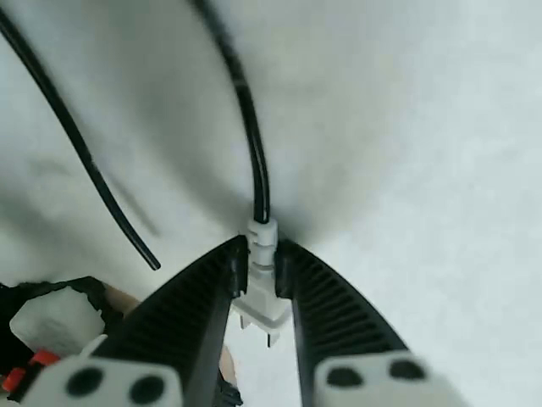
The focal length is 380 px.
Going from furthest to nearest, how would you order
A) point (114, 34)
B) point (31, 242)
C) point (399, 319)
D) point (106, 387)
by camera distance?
point (31, 242), point (399, 319), point (114, 34), point (106, 387)

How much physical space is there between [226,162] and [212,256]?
2.9 centimetres

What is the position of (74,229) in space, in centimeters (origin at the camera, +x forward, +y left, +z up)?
(15.1, 8.1, -1.0)

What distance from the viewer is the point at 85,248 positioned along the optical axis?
158mm

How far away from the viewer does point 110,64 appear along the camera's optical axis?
0.330 ft

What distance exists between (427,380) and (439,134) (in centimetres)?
5.3

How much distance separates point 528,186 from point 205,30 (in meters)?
0.084

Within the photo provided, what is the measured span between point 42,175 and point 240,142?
0.253 feet

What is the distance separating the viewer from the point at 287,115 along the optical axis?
9.5 centimetres

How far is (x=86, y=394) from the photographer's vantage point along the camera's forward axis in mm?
69

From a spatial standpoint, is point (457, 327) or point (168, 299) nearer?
point (168, 299)

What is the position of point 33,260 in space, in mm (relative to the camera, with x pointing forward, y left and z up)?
(176, 113, -26)

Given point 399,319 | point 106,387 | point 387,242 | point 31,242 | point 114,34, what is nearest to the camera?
point 106,387

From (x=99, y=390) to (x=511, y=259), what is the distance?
0.348 feet

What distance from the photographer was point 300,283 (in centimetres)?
10.8

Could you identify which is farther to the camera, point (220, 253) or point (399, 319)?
point (399, 319)

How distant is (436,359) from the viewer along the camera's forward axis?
148mm

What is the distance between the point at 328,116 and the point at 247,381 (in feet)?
0.537

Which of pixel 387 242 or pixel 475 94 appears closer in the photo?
pixel 475 94

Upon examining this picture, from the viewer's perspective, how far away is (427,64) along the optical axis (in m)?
0.079

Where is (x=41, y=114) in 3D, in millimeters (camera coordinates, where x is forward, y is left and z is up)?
(116, 72, 27)

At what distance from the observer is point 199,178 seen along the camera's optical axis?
11.9 centimetres

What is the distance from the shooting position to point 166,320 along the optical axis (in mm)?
92
